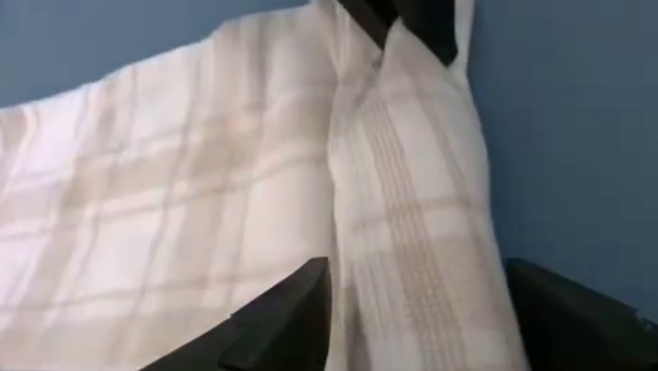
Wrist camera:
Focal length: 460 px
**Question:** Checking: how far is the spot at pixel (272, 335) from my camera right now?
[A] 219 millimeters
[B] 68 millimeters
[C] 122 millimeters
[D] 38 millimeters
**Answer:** B

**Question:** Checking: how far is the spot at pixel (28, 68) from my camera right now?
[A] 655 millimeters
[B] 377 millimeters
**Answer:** B

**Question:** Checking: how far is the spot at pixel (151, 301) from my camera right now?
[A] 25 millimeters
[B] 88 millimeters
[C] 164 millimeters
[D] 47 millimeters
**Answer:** C

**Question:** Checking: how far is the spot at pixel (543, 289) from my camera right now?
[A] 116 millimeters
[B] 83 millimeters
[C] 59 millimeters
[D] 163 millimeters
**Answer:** B

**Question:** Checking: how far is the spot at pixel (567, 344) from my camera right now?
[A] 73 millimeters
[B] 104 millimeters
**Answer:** A

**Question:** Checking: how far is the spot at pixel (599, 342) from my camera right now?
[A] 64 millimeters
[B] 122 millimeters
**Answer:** A

